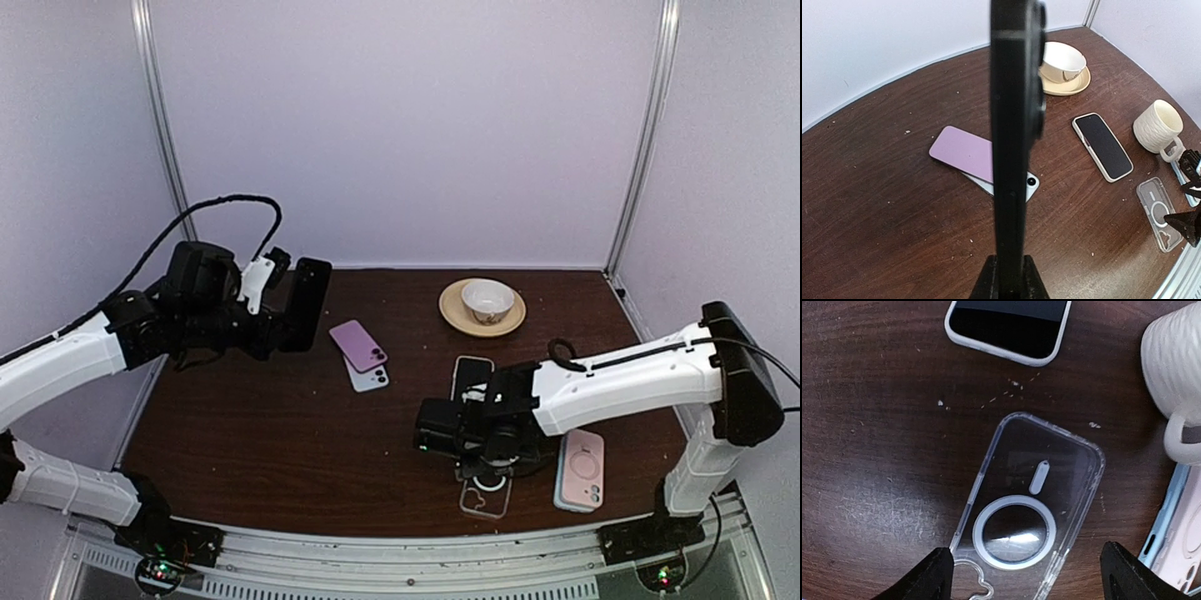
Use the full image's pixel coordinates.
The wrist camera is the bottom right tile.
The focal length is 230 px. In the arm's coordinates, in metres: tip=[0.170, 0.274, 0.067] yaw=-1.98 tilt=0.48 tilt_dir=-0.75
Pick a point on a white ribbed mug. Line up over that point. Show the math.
White ribbed mug: at (1196, 369)
Spot straight below the gripper: (1012, 522)
Gap right in the image ~ 0.112 m
Gap up in the image ~ 0.094 m
Image right, in the arm's axes = (cos(yaw), sin(yaw)) = (cos(-1.98), sin(-1.98)) = (-0.398, -0.917)
Image up, in the arm's axes = (-sin(yaw), cos(yaw)) = (0.917, -0.398)
Move = gap right * image right + gap up * image up = 0.112 * (-0.398, -0.917) + 0.094 * (0.917, -0.398) = (0.042, -0.140) m
Target = tip + move = (0.170, 0.274) + (0.042, -0.140) = (0.212, 0.134) m
Distance to move = sqrt(0.042**2 + (-0.140)**2) = 0.146 m
Lined up before the move (within 0.02 m)? 0.146 >= 0.02, so no
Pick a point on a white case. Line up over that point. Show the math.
White case: at (1012, 311)
Spot straight below the gripper: (1012, 522)
Gap right in the image ~ 0.001 m
Gap up in the image ~ 0.137 m
Image right, in the arm's axes = (cos(yaw), sin(yaw)) = (cos(-1.98), sin(-1.98)) = (-0.398, -0.917)
Image up, in the arm's axes = (-sin(yaw), cos(yaw)) = (0.917, -0.398)
Move = gap right * image right + gap up * image up = 0.001 * (-0.398, -0.917) + 0.137 * (0.917, -0.398) = (0.125, -0.055) m
Target = tip + move = (0.170, 0.274) + (0.125, -0.055) = (0.295, 0.219) m
Distance to move = sqrt(0.125**2 + (-0.055)**2) = 0.137 m
Lined up before the move (within 0.02 m)? 0.137 >= 0.02, so no
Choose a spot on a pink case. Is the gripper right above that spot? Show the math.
Pink case: at (1193, 525)
Spot straight below the gripper: (1012, 522)
Gap right in the image ~ 0.153 m
Gap up in the image ~ -0.024 m
Image right, in the arm's axes = (cos(yaw), sin(yaw)) = (cos(-1.98), sin(-1.98)) = (-0.398, -0.917)
Image up, in the arm's axes = (-sin(yaw), cos(yaw)) = (0.917, -0.398)
Move = gap right * image right + gap up * image up = 0.153 * (-0.398, -0.917) + (-0.024) * (0.917, -0.398) = (-0.083, -0.131) m
Target = tip + move = (0.170, 0.274) + (-0.083, -0.131) = (0.087, 0.143) m
Distance to move = sqrt((-0.083)**2 + (-0.131)**2) = 0.155 m
Lined up (within 0.02 m)? 0.155 >= 0.02, so no
